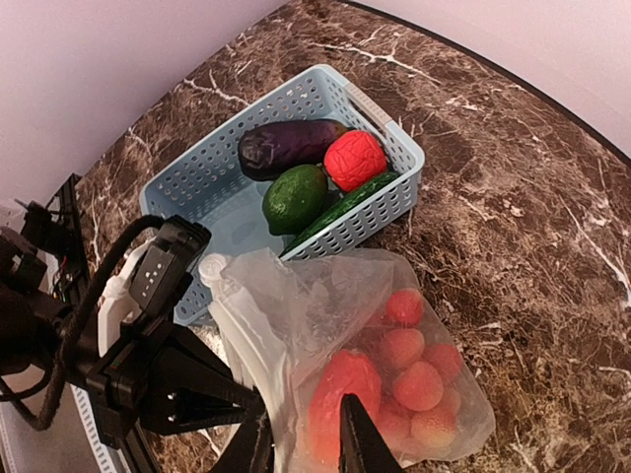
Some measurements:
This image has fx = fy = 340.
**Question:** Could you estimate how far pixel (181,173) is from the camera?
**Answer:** 0.419 metres

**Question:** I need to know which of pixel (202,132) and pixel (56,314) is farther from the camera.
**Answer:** Pixel (202,132)

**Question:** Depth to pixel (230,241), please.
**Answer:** 0.426 metres

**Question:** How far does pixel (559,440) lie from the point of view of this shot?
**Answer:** 0.220 metres

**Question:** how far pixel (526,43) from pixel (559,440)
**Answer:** 0.476 metres

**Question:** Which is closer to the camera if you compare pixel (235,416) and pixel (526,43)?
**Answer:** Pixel (235,416)

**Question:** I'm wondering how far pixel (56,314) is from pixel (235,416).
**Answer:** 0.139 metres

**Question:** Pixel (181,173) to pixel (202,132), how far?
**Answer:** 0.155 metres

